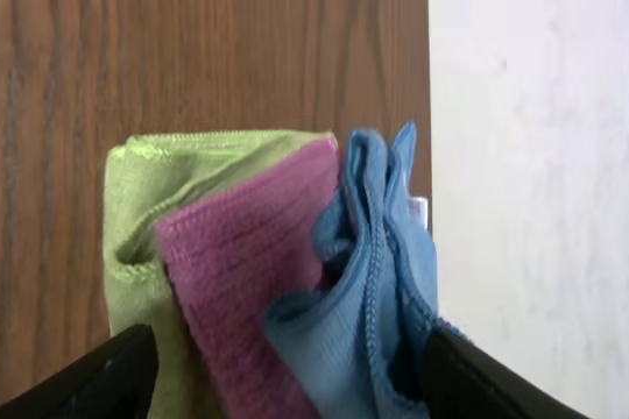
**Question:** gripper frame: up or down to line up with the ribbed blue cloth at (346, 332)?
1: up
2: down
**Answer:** 2: down

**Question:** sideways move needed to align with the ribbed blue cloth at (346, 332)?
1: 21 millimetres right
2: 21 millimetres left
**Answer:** 1: 21 millimetres right

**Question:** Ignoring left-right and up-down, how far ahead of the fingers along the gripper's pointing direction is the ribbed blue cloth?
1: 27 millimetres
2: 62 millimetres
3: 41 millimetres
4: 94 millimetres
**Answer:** 1: 27 millimetres

